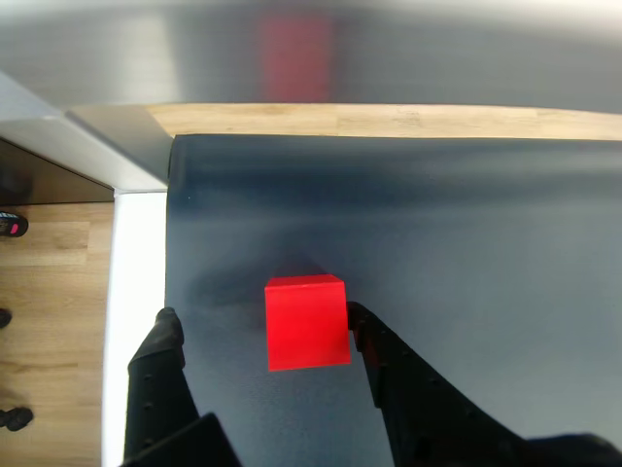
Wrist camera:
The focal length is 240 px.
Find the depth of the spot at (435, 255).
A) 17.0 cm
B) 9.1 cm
A
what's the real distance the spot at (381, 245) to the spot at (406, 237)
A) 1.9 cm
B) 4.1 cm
A
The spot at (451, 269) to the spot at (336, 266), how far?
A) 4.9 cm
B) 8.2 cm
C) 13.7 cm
B
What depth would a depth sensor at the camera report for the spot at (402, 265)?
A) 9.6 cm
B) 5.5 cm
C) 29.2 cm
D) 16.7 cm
D
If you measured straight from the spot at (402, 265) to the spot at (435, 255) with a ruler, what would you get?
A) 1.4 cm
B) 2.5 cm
B
